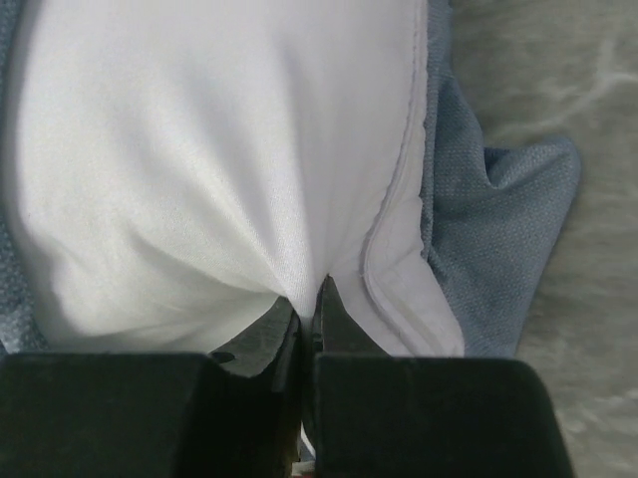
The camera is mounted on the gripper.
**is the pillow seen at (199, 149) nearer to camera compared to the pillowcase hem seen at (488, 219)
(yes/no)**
yes

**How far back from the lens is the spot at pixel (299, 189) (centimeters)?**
About 12.1 cm from the camera.

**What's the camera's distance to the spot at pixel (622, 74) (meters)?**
Somewhere near 0.237 m.

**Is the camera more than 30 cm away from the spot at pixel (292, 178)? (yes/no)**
no

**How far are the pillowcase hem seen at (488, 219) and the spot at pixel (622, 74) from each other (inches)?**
Around 4.9 in.

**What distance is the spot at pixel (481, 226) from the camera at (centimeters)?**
23.2 cm from the camera.

